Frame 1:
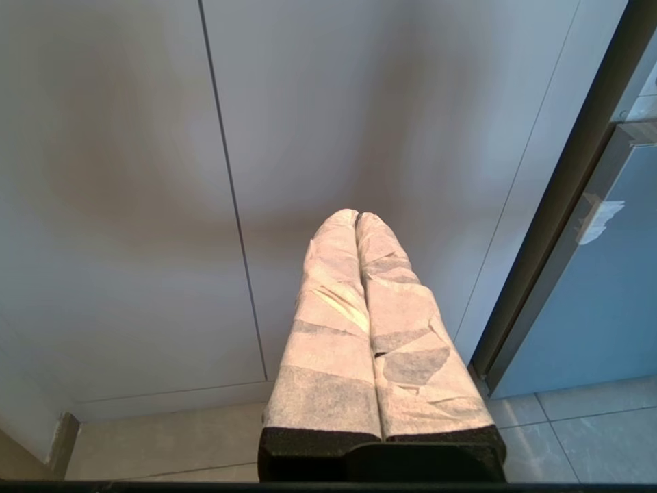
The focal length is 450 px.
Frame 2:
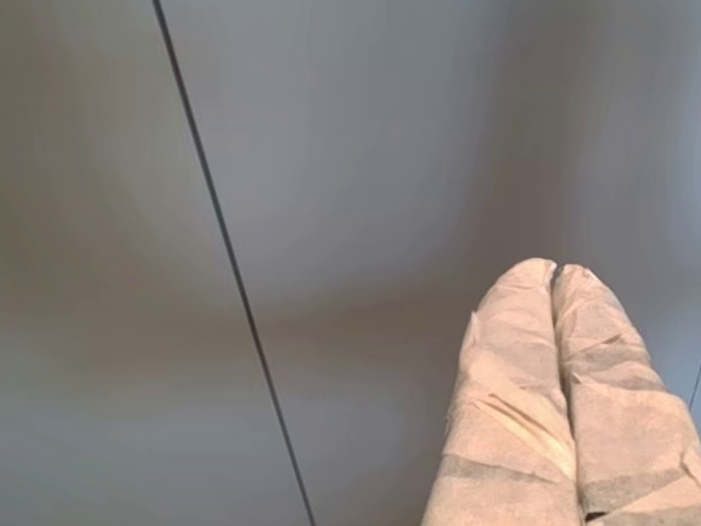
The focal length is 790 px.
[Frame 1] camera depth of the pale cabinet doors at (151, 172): 24.9 in
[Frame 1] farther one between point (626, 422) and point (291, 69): point (626, 422)
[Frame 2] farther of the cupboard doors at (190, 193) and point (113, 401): point (113, 401)
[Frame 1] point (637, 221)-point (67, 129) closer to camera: point (67, 129)
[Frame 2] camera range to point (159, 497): 33.7 in
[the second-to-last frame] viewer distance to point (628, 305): 37.8 in
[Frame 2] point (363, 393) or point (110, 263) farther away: point (363, 393)
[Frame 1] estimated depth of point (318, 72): 22.4 in
